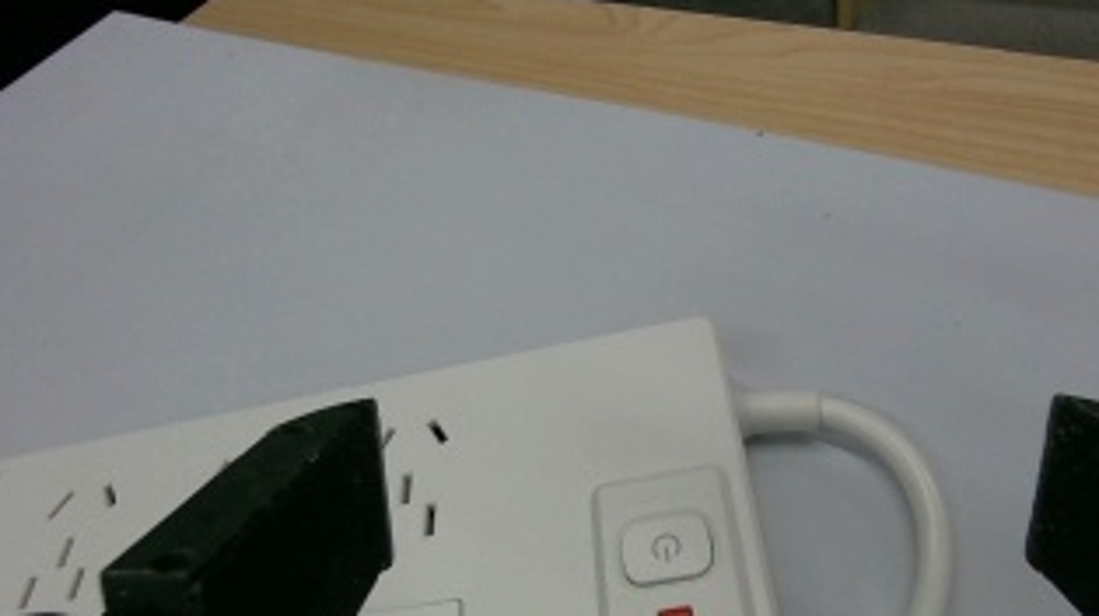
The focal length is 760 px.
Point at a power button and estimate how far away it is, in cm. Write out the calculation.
Pixel: (659, 551)
Opposite edges: (620, 555), (713, 540)
Size in pixels = √((713 - 620)² + (555 - 540)²) = 94 px
Physical size ≈ 1.9 cm
Distance from the camera = focal length · physical size / size in pixels = 760 · 1.9 / 94 = 15.4 cm
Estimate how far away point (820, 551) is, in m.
0.172
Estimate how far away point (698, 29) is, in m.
0.346
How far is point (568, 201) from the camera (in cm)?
25.9
